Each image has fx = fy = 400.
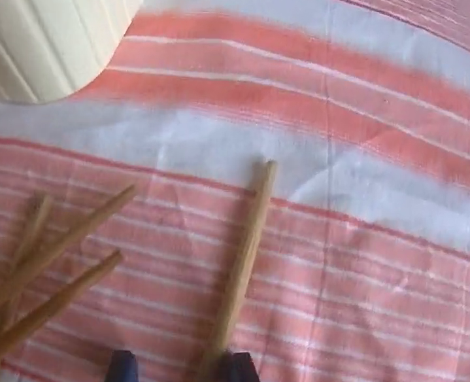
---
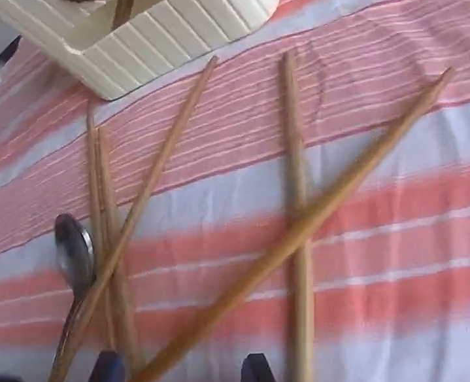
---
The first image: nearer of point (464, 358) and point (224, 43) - Point (464, 358)
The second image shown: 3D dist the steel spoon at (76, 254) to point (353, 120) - 15.6 cm
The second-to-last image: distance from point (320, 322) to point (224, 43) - 11.8 cm
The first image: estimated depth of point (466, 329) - 12.5 cm
